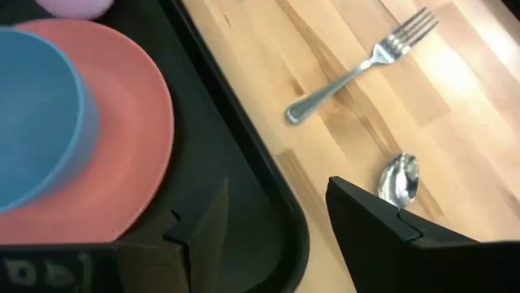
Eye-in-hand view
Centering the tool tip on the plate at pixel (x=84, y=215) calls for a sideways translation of 17.5 cm to the left.
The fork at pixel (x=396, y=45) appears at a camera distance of 30.2 cm.
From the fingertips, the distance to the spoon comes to 19.4 cm.
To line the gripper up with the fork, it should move 14.7 cm to the right and 5.7 cm up.
